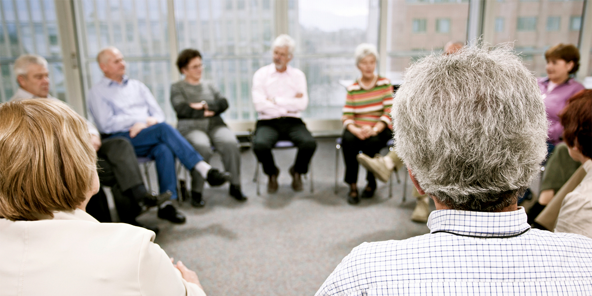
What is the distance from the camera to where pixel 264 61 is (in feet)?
15.3

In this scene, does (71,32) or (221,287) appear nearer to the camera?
(221,287)

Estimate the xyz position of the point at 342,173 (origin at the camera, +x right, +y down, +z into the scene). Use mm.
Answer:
(478, 268, 3867)

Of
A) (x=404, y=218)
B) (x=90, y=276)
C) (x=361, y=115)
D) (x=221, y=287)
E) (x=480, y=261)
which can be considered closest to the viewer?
(x=480, y=261)

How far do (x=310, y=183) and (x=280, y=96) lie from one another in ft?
2.90

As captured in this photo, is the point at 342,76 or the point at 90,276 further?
the point at 342,76

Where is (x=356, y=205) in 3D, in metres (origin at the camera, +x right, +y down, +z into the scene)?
(0.49, 0.47, 3.05)

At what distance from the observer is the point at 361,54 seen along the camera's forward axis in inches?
129

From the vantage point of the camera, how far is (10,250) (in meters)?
0.77

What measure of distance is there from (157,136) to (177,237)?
0.83 metres

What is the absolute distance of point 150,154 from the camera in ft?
9.49

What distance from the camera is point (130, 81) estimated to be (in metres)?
3.21

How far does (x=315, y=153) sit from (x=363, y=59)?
5.31 ft

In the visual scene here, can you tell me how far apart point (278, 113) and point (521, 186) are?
286 centimetres

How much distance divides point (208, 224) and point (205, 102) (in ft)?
3.93

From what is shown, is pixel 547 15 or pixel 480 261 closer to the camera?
pixel 480 261

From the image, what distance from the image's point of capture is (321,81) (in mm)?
4840

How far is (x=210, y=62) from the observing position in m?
4.61

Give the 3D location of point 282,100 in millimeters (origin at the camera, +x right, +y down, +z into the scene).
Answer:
(-126, -439, 3475)

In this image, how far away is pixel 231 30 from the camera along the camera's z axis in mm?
4555

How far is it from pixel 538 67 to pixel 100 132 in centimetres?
510

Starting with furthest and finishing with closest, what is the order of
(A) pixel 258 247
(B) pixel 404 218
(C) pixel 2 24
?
(C) pixel 2 24, (B) pixel 404 218, (A) pixel 258 247

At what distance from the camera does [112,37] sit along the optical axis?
442 cm
